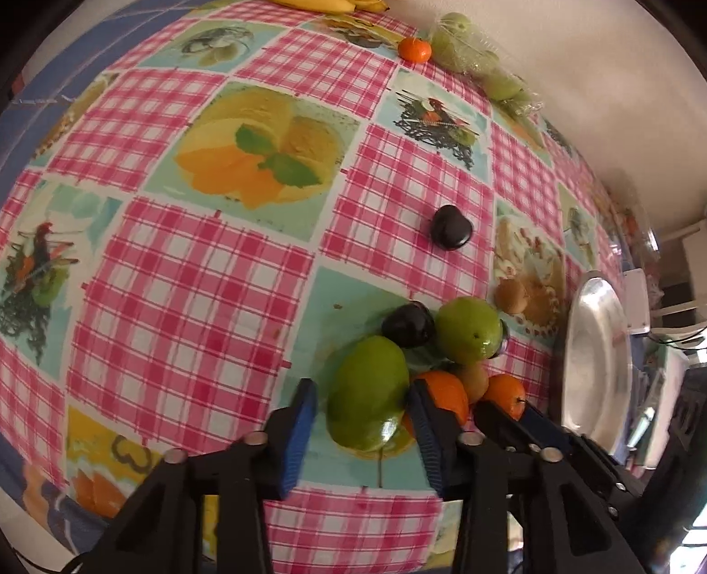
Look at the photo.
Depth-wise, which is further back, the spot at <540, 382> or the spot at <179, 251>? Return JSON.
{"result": "spot at <540, 382>"}

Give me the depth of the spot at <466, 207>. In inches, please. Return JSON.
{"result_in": 8.0}

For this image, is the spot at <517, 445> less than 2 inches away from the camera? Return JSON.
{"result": false}

